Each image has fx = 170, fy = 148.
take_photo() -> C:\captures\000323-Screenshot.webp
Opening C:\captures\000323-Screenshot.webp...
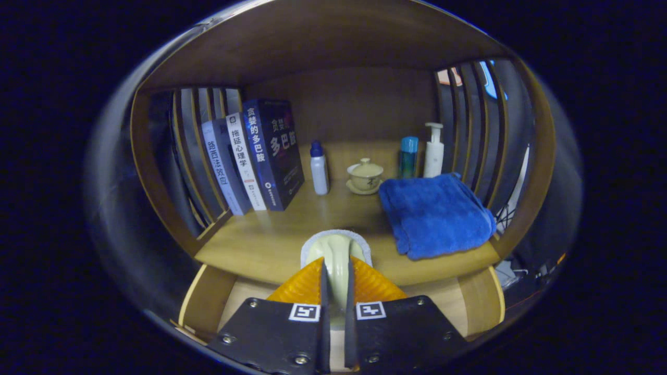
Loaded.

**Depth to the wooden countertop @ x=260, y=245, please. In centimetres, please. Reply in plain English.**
It's about 26.0 cm away.

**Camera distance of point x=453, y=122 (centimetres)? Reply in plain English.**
The depth is 28.3 cm.

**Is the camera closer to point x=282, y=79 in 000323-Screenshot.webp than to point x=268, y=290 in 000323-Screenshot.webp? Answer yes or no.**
no

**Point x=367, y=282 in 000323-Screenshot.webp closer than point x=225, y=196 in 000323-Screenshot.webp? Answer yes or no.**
yes

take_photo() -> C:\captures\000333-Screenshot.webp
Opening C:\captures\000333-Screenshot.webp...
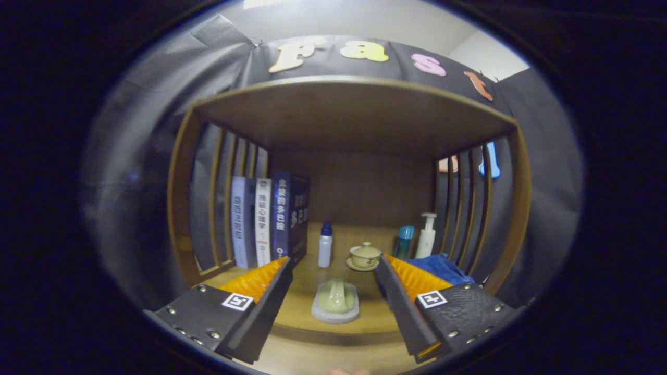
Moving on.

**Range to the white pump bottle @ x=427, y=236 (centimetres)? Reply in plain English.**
39.6 cm.

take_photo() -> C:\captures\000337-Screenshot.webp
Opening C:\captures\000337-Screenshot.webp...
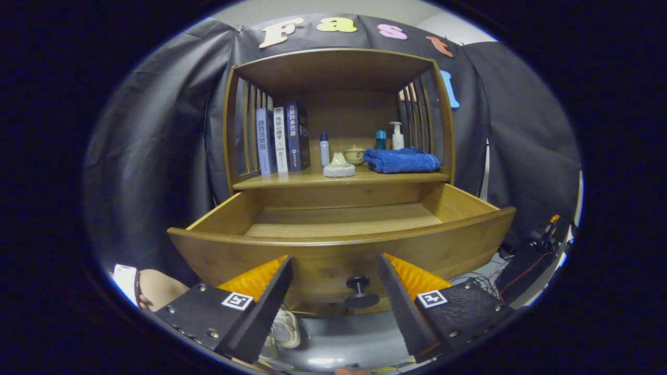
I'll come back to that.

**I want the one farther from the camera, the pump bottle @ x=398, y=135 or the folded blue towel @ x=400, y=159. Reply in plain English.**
The pump bottle.

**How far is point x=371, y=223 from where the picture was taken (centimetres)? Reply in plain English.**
Around 39.2 cm.

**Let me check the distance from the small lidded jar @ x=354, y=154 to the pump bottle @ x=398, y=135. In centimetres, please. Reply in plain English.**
Straight line: 19.0 cm.

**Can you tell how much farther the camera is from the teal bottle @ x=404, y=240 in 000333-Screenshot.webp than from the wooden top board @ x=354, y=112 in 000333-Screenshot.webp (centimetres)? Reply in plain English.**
That's about 15.7 cm.

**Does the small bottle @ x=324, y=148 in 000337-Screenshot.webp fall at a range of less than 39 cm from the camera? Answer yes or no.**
no

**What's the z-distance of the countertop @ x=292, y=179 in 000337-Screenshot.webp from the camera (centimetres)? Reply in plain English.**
Its depth is about 37.5 cm.

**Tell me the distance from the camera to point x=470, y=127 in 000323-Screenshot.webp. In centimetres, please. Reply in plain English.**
The depth is 22.8 cm.

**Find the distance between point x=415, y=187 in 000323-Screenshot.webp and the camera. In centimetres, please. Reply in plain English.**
Looks like 28.0 cm.

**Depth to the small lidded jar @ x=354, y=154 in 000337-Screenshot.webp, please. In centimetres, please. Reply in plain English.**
It's 56.2 cm away.

